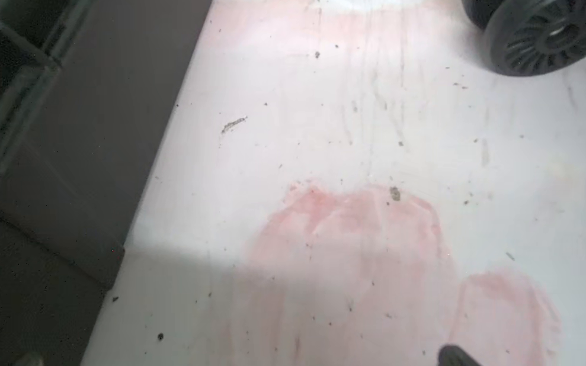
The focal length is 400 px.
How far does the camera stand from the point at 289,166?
0.607 feet

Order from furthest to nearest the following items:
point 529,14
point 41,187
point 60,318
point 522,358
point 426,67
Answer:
point 426,67 → point 529,14 → point 522,358 → point 60,318 → point 41,187

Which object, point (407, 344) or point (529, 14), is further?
point (529, 14)

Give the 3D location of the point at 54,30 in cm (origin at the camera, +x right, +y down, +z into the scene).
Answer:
(-6.1, -3.7, 9.2)

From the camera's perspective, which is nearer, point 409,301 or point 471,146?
point 409,301

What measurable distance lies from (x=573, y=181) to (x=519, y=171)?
0.063 feet

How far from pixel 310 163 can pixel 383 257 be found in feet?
0.162

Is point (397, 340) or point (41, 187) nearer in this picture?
point (41, 187)

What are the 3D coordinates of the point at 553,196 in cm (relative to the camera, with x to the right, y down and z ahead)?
(10.2, 0.4, 17.4)

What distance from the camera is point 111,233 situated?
5.86 inches

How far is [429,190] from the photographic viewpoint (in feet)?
0.581

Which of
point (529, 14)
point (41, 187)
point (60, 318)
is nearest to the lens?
point (41, 187)

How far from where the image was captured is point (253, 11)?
0.783 ft

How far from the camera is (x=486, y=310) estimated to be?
154 mm

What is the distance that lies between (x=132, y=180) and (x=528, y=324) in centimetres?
15.4

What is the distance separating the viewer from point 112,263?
0.502 ft

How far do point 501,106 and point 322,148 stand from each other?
0.085 metres

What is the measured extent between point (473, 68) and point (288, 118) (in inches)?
3.74

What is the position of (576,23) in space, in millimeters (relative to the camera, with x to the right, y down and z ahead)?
(118, -64, 179)

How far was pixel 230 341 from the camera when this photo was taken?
151 millimetres

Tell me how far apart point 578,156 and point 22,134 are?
0.669ft

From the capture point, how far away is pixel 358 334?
0.496 feet

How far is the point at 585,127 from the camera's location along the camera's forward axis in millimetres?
189
